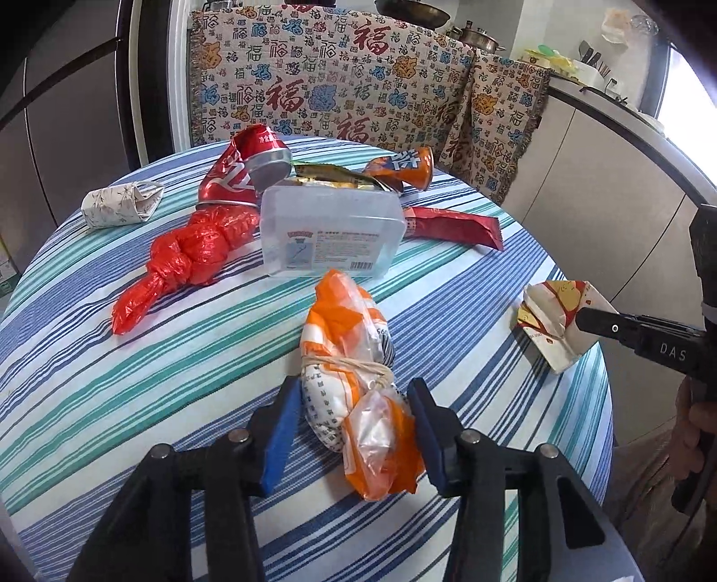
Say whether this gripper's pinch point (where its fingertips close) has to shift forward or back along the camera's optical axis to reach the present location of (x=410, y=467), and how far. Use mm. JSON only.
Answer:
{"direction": "back", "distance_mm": 39}

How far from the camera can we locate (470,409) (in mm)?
145

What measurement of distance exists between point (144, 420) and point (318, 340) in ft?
0.36

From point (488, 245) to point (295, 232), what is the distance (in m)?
0.19

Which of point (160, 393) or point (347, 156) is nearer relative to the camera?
point (160, 393)

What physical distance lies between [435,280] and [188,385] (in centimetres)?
18.9

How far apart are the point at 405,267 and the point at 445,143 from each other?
3.181 ft

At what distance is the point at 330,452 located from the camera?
120 mm

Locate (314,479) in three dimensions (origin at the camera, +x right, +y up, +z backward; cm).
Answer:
(-1.8, -8.3, -11.0)

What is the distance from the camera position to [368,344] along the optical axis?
0.391ft

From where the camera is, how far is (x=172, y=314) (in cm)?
14.9

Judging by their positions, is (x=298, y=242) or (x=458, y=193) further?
(x=458, y=193)

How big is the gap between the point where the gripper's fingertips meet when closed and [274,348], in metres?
0.05

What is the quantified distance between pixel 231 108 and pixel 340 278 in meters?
0.82

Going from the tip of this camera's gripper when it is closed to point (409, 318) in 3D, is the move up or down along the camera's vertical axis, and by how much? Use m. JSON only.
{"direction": "up", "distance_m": 0.026}

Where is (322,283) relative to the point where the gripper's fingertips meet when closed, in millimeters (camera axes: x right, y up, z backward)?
(-15, 46, -9)

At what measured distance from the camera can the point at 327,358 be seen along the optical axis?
0.381ft

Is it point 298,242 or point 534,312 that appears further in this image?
point 534,312

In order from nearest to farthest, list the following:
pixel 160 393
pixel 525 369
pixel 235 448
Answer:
pixel 235 448 → pixel 160 393 → pixel 525 369

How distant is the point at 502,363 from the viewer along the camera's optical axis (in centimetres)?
17.0

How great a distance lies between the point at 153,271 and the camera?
0.14 m

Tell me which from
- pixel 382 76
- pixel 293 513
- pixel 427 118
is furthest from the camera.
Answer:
pixel 427 118

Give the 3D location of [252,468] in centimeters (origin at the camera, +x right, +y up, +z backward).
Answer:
(-2.8, -4.5, -6.2)

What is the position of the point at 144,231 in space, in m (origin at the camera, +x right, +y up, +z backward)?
(-0.197, 0.070, -0.197)

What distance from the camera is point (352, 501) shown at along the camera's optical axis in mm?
106

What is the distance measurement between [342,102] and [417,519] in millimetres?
965

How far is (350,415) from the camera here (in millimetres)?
100
